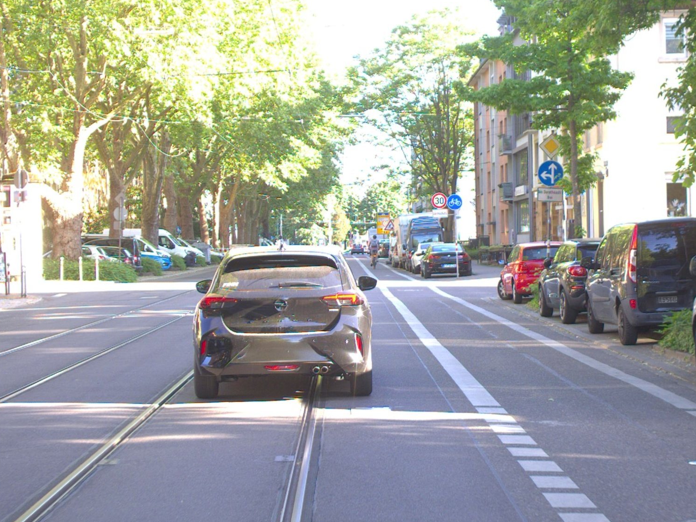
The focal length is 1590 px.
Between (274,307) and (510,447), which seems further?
(274,307)

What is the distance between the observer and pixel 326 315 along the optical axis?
14402 mm

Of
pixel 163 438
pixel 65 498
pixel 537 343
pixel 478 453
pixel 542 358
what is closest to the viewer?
pixel 65 498

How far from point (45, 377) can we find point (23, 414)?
4096 millimetres

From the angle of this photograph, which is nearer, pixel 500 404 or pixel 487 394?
pixel 500 404

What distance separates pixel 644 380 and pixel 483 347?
531 cm

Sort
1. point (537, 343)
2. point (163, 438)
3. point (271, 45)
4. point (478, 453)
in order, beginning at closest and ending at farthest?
1. point (478, 453)
2. point (163, 438)
3. point (537, 343)
4. point (271, 45)

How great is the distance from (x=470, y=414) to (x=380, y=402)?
46.4 inches

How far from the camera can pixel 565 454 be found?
1137 cm

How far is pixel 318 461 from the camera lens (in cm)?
1083

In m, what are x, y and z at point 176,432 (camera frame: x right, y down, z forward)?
(-1.35, 1.34, 12.55)

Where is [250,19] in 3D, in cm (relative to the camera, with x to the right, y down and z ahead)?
(-365, -901, 5996)

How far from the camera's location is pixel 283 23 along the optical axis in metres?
63.2

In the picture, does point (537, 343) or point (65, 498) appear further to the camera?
point (537, 343)

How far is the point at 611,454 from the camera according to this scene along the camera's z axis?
1135cm

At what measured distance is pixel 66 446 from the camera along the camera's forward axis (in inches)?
466

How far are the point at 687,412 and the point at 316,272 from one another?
3.57m

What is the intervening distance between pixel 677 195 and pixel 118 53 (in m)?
23.7

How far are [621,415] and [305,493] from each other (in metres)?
5.01

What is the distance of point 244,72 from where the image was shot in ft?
218

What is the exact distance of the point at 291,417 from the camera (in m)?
13.6

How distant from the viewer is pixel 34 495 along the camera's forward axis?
9.52m

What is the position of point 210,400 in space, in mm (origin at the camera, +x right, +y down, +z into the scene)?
(-1265, 1269, 14640)
